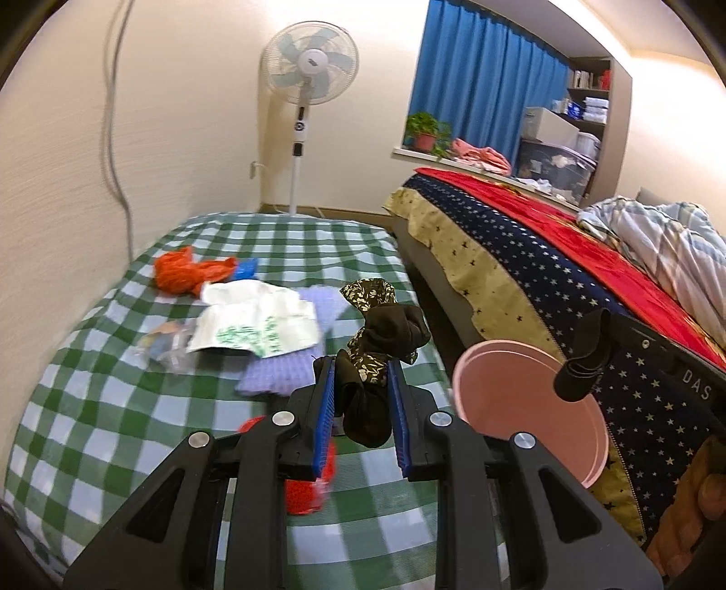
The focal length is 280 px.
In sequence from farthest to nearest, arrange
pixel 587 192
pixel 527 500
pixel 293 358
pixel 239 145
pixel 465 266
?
pixel 587 192, pixel 239 145, pixel 465 266, pixel 293 358, pixel 527 500

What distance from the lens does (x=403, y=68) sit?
46.77 inches

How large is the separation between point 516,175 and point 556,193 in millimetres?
521

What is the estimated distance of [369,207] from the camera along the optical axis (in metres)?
1.651

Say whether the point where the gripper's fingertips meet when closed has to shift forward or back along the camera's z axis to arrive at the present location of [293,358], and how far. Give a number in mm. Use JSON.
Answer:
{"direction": "forward", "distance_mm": 118}

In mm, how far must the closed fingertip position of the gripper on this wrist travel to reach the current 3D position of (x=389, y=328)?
23

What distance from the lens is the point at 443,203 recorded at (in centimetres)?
81.5

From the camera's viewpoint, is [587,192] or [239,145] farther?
[587,192]

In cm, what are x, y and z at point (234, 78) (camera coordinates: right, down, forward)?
(-42.1, -71.4, 63.5)

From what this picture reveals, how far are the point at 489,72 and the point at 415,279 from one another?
2.118 m

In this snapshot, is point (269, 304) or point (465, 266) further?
point (465, 266)

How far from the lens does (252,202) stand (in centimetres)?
128.2

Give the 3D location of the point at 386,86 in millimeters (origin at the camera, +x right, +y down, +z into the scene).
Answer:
(131, -1179, 1244)

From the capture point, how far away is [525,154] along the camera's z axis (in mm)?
2026

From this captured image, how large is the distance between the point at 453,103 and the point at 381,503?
100.86 inches

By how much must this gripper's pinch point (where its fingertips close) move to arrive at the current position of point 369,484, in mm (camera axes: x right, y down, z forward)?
(5, 106, 45)

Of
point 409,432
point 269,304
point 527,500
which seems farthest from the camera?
point 269,304

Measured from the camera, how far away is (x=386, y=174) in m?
1.554

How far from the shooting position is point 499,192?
2.687 ft

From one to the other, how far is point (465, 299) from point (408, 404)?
2.045 ft

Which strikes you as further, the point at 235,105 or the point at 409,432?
the point at 235,105

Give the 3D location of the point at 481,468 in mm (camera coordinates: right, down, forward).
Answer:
(29, 42, 55)

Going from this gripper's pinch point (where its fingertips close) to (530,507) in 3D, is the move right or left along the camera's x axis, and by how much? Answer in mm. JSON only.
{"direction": "right", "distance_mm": 38}

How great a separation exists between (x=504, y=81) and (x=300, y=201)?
2118 millimetres

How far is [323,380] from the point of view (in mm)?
98

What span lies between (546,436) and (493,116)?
2.539m

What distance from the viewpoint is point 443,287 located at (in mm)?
782
